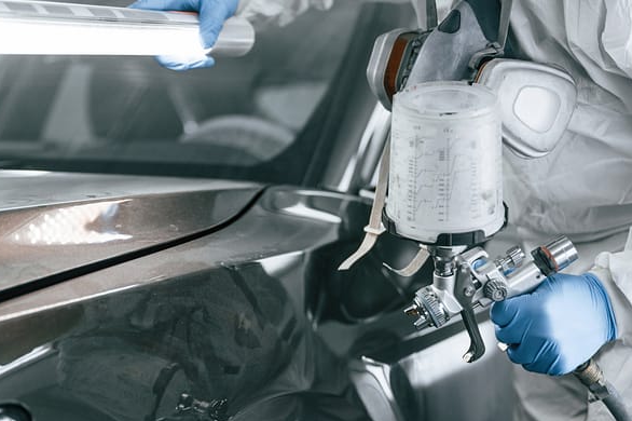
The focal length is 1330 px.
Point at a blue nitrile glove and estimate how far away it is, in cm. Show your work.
Pixel: (555, 324)
Edge pixels: (497, 339), (612, 307)
Apparent size = sqrt((612 - 497)^2 + (339 - 307)^2) = 119 px
True size ≈ 10.5 cm
Depth = focal length * true size / apparent size = 1330 * 10.5 / 119 = 117.4 cm
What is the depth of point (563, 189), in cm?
129.5
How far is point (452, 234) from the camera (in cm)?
103.8
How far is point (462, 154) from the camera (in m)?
1.017
